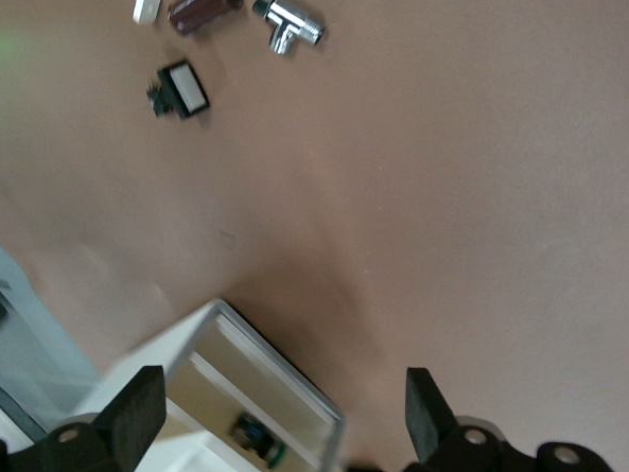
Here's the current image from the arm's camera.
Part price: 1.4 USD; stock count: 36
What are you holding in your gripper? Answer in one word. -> Nothing
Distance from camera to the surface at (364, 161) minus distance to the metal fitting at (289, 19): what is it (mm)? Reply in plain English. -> Along the optical axis, the surface at (364, 161) lies beyond the metal fitting at (289, 19) by 64 mm.
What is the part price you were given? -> 1.4 USD
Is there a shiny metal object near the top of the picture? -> Yes, a shiny metal object is near the top.
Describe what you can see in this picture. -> A brownish surface has a few small objects near the top, including a shiny T-shaped metal fitting, with a pale open container holding a small dark item at the lower left and black gripper fingers along the bottom edge.
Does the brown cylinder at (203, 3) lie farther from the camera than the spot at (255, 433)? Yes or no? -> no
